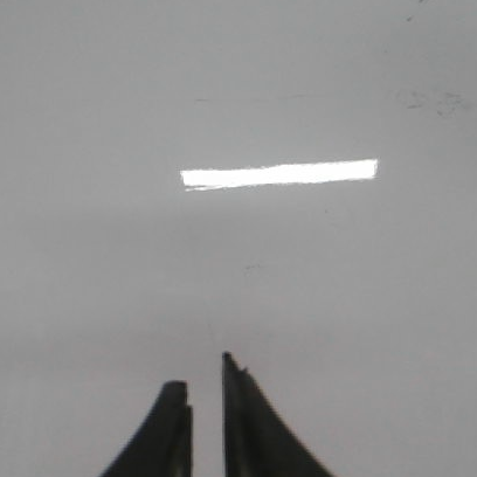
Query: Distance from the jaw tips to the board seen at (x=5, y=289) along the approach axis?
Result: It's 23.2 cm.
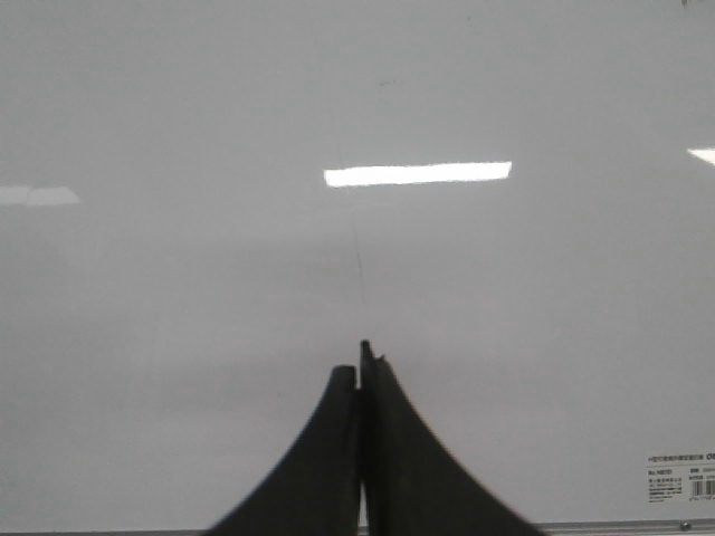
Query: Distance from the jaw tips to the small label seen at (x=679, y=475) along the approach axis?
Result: It's 14.2 cm.
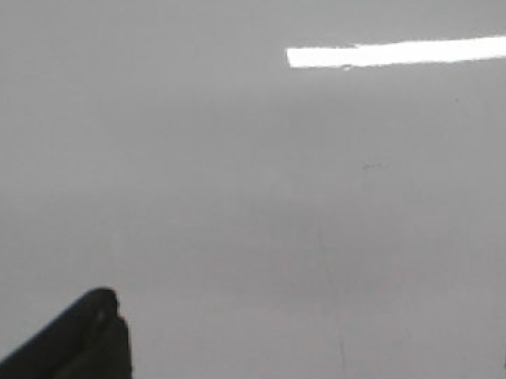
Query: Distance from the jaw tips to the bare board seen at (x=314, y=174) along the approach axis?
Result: It's 22.3 cm.
